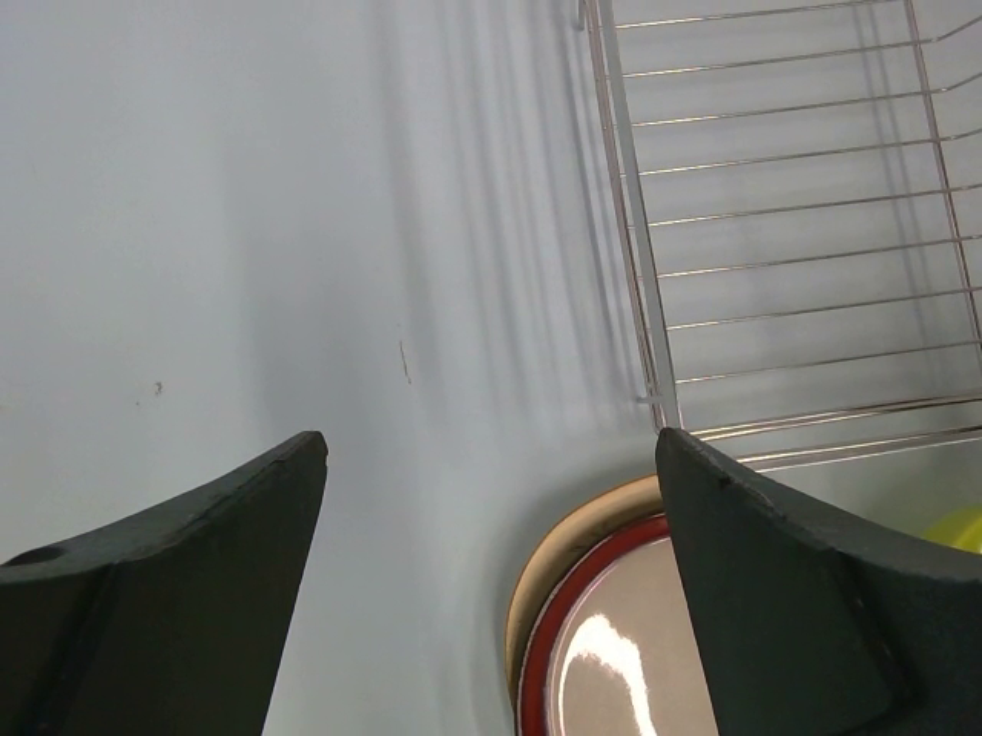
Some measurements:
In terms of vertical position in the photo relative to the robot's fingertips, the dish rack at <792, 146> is further up.
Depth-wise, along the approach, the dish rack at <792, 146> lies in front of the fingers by 10.2 in.
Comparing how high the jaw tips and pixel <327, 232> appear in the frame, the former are lower.
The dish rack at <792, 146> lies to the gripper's right.
